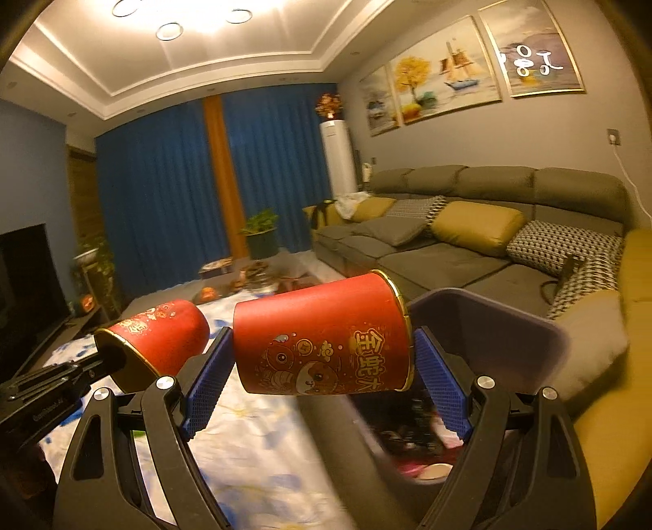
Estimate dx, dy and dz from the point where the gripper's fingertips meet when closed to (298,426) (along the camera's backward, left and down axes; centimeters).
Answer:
(-12.4, 3.2, 15.1)

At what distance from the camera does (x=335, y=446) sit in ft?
0.803

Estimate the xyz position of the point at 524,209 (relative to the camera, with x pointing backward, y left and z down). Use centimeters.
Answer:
(-118.1, -125.2, -35.8)

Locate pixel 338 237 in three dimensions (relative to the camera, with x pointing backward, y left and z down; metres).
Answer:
(-2.203, -0.126, -0.251)

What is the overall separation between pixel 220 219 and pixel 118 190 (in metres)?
1.591

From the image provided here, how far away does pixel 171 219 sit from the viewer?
2.824 metres

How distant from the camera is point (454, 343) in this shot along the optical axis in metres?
0.350

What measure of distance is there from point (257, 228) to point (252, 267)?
0.489 m

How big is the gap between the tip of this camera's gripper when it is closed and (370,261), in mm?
1567

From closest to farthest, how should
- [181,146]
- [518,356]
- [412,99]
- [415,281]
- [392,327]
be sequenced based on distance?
1. [392,327]
2. [518,356]
3. [415,281]
4. [412,99]
5. [181,146]

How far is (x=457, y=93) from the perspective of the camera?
148.9 centimetres

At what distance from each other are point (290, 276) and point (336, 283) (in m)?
1.318

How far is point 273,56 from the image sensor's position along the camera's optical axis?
2.245m

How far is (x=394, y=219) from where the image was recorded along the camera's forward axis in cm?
191.3

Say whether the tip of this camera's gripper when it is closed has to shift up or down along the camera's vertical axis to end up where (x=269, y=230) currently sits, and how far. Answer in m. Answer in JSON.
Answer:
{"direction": "up", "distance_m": 0.238}

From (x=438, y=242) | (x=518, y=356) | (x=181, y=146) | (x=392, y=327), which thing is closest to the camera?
(x=392, y=327)

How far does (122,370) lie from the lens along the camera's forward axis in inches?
4.80

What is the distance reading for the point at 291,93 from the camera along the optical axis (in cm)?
295.3

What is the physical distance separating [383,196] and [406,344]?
2780mm

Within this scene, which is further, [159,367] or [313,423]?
[313,423]

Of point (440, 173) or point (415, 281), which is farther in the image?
point (440, 173)

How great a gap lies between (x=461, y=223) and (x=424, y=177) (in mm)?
793

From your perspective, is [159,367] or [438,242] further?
[438,242]

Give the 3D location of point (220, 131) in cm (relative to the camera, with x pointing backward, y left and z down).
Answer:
(-277.4, 137.0, -177.6)

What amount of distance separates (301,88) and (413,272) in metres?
3.205

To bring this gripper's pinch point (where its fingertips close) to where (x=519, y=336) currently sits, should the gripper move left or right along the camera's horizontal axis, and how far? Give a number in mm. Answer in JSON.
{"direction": "right", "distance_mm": 239}

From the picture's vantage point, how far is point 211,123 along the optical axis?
270.5 cm
